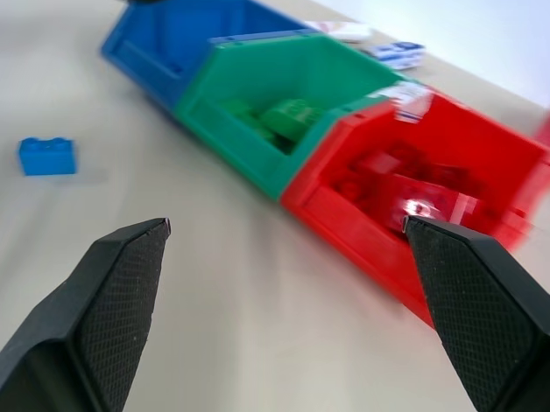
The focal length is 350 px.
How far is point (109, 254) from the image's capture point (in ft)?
0.230

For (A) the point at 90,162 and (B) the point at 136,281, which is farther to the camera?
(A) the point at 90,162

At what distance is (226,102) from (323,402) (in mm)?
225

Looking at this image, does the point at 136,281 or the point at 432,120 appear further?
the point at 432,120

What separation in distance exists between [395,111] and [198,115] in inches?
5.84

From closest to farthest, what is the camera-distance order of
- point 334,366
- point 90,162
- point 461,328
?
point 461,328, point 334,366, point 90,162

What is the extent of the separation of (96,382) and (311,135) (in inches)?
7.51

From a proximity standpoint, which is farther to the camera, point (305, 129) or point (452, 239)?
point (305, 129)

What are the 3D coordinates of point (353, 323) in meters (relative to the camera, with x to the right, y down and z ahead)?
(0.046, 0.068, 0.201)

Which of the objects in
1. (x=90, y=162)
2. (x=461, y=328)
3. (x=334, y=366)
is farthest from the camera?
(x=90, y=162)

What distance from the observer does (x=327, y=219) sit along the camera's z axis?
220 millimetres

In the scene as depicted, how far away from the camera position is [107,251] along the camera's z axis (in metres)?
0.071

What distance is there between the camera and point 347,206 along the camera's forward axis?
0.214m

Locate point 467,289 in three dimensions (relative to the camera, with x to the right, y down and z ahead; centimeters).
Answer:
(4.1, 1.8, 7.3)

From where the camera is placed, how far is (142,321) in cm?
8.0

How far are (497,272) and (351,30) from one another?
24.38 inches

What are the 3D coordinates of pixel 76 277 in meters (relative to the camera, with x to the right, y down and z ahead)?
(-0.037, 0.014, 0.065)

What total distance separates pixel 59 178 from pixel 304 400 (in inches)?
8.53

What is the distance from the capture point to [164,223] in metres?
0.096

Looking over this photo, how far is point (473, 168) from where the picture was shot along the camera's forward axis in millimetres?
282

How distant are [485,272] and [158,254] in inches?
3.02

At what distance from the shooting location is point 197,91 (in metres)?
0.260

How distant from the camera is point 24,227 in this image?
0.208 m
